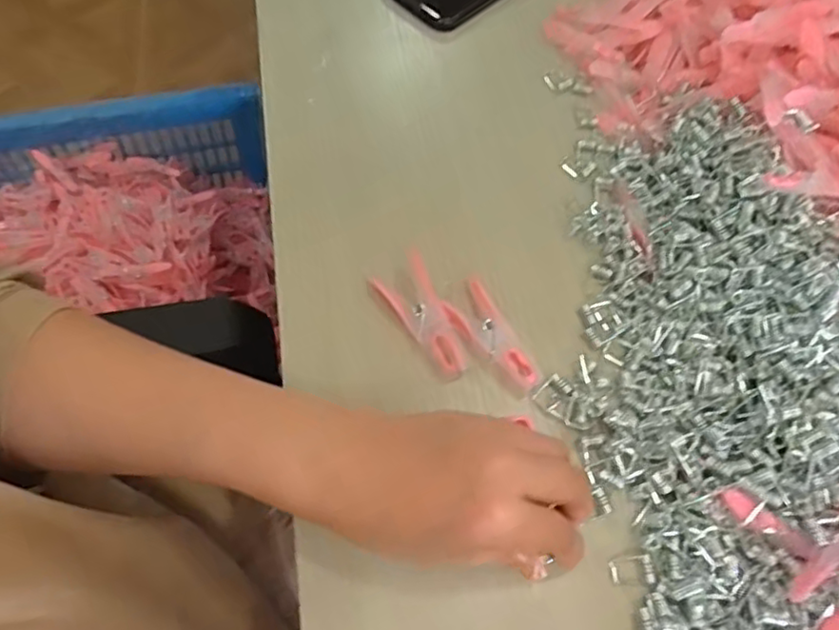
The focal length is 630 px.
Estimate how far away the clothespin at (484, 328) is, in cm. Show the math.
Edges: (466, 283), (536, 387)
Actual size ≈ 7.4 cm
Size in pixels = √((536 - 466)² + (387 - 283)²) = 125 px
Distance from the camera = focal length · actual size / size in pixels = 630 · 7.4 / 125 = 37.3 cm
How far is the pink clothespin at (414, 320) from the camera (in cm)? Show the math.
Edges: (409, 265), (466, 365)
Actual size ≈ 6.7 cm
Size in pixels = √((466 - 409)² + (365 - 265)²) = 115 px
Distance from the camera = focal length · actual size / size in pixels = 630 · 6.7 / 115 = 36.7 cm
